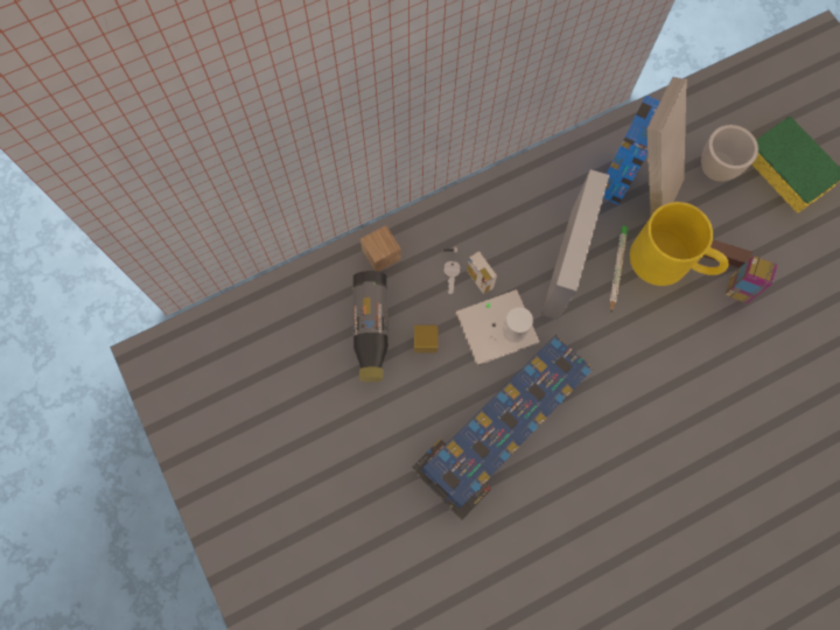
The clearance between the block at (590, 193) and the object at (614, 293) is 47mm.
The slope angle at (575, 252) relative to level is 0 degrees.
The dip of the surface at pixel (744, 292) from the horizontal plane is 90 degrees.
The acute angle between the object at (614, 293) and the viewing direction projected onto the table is 11 degrees.
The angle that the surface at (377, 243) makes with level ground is 0 degrees.
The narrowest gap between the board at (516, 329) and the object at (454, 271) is 27mm.
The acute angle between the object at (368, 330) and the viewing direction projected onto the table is 4 degrees.
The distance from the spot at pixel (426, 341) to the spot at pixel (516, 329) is 116mm.
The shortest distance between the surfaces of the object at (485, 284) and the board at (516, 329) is 11mm.
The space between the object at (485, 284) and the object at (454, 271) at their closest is 10mm.
